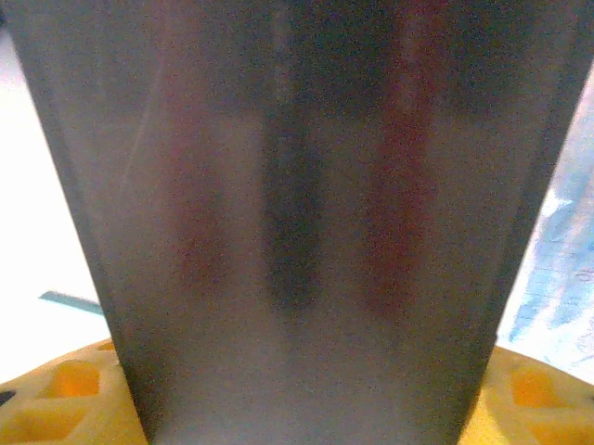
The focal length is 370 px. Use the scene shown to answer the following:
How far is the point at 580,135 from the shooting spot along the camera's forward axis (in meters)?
0.092

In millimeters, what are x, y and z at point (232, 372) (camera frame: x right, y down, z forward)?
(-11, 27, 64)

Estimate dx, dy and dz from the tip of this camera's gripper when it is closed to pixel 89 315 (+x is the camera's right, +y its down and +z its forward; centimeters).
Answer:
(-11.8, 1.9, 11.2)

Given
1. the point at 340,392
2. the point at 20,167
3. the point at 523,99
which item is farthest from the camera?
the point at 20,167

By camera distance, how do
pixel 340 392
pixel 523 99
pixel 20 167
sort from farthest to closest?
pixel 20 167, pixel 340 392, pixel 523 99

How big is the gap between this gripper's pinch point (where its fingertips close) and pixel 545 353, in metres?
0.093

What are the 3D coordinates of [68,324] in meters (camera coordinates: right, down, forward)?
(-0.138, 0.062, 0.220)

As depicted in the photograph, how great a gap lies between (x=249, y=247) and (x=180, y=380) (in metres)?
0.032

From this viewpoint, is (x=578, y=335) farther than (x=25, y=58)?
Yes

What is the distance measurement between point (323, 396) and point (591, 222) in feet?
0.300

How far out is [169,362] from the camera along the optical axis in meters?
0.065

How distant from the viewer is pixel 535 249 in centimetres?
11.0

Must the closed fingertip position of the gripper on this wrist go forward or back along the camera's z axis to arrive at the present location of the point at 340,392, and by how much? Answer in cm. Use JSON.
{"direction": "back", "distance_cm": 2.9}

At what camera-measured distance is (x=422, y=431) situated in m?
0.056

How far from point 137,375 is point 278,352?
29 mm

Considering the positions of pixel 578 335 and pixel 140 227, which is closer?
pixel 140 227

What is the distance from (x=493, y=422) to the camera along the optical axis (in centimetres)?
5.7

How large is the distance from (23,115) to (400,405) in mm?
172

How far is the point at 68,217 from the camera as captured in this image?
171 mm

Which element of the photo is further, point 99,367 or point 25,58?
point 99,367

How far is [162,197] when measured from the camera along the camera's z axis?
0.165 ft

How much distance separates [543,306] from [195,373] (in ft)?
0.369

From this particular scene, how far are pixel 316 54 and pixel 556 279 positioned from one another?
4.44 inches

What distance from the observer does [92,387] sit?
2.61 inches

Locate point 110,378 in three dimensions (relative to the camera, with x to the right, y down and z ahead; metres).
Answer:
(-0.034, 0.029, 0.067)

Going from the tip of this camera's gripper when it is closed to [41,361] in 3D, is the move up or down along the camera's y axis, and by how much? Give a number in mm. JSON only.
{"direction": "down", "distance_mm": 66}

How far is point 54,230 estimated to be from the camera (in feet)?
0.587
